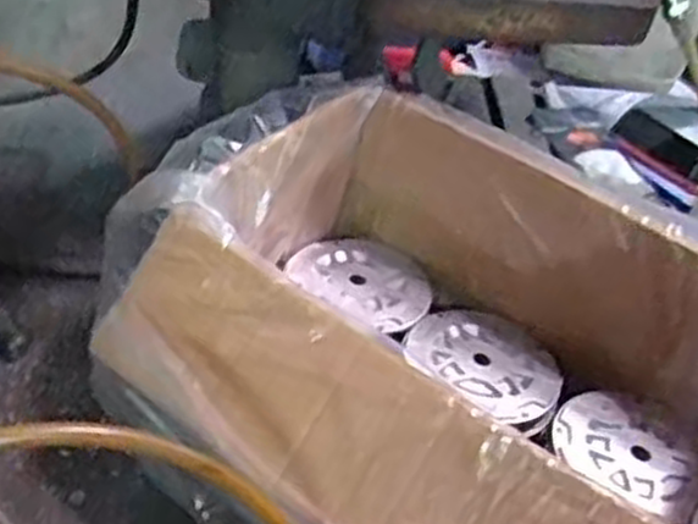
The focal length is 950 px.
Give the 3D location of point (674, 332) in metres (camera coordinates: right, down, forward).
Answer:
(0.261, 0.057, 0.788)

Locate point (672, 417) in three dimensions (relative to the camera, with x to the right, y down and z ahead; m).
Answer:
(0.270, 0.129, 0.817)

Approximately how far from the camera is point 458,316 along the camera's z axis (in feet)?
2.871

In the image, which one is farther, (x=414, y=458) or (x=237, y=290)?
(x=237, y=290)

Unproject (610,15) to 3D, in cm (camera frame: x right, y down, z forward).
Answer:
(22.3, -21.1, 83.2)

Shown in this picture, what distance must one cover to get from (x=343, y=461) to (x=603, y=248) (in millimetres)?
310

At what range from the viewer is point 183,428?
682 mm

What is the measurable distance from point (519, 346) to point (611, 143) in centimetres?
35.3

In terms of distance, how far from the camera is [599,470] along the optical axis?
0.765 meters

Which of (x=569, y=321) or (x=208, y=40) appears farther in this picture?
(x=208, y=40)

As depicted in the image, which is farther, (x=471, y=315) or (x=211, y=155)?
(x=471, y=315)

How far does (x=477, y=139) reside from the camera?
33.12 inches

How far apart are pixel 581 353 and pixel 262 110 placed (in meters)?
0.351

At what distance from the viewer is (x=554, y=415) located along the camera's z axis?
79.8 centimetres

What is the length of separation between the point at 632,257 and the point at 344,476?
31.6 cm

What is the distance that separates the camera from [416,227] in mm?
944

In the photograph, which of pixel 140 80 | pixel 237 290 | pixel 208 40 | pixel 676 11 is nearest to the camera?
pixel 237 290

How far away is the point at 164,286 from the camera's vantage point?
0.698m

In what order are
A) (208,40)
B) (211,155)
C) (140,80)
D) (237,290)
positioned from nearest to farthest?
(237,290), (211,155), (208,40), (140,80)

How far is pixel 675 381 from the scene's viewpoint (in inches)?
31.64

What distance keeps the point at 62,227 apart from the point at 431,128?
0.543 m

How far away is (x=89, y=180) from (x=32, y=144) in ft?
0.272

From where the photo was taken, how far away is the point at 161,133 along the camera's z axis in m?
1.291
